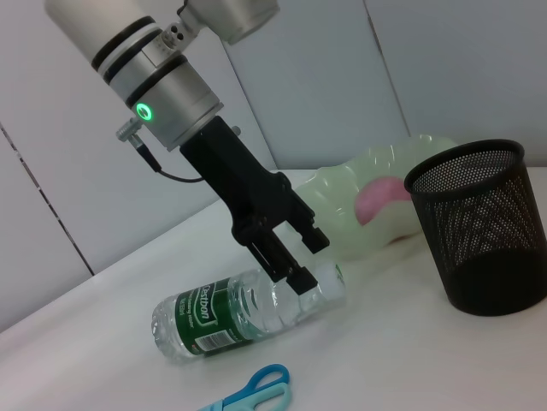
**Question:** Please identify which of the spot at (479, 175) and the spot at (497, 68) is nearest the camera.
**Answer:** the spot at (479, 175)

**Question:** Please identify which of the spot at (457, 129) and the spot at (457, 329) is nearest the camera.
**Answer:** the spot at (457, 329)

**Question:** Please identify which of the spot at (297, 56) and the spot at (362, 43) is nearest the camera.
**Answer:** the spot at (362, 43)

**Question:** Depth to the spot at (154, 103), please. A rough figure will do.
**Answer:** ~0.35 m

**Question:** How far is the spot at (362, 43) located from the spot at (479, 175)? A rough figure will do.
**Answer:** ~0.35 m

